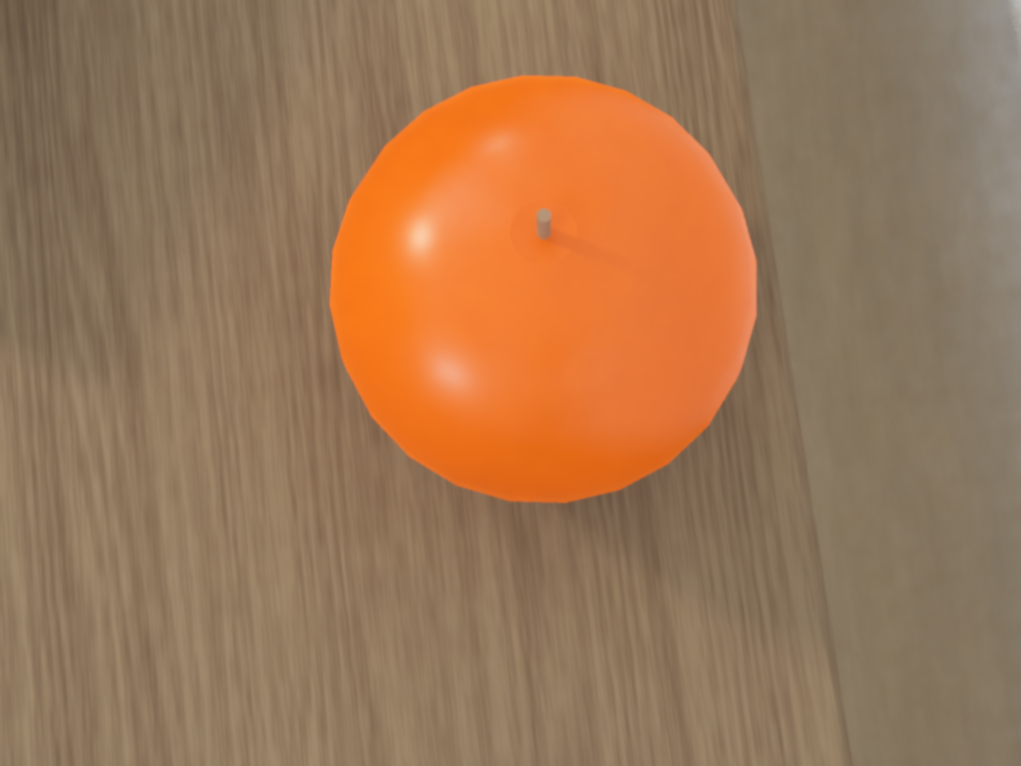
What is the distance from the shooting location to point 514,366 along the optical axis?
33.9 cm

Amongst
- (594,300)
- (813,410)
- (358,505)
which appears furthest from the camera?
(813,410)

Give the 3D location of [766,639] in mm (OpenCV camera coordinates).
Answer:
(53, 53, 398)

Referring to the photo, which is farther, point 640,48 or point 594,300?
point 640,48

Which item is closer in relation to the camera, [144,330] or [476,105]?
[476,105]

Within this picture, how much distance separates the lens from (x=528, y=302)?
1.105 ft

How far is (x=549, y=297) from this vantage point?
0.337 meters

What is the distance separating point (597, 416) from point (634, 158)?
0.047 metres

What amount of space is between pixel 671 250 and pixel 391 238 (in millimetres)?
51

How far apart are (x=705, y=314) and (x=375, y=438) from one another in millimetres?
92

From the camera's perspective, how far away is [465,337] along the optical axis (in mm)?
339

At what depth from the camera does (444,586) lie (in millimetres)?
401

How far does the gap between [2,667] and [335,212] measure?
12.0cm

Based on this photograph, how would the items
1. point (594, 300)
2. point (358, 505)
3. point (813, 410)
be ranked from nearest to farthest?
1. point (594, 300)
2. point (358, 505)
3. point (813, 410)

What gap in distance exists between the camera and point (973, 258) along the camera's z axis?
549mm

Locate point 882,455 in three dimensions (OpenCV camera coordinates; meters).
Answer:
(0.138, 0.027, 0.711)

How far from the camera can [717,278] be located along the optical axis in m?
0.349

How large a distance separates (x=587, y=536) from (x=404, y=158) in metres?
0.096

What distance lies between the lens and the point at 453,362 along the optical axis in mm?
341

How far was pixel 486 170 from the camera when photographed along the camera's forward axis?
1.125ft

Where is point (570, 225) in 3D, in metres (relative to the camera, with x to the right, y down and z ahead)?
(0.011, -0.028, 0.338)

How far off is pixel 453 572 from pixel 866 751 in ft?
1.517
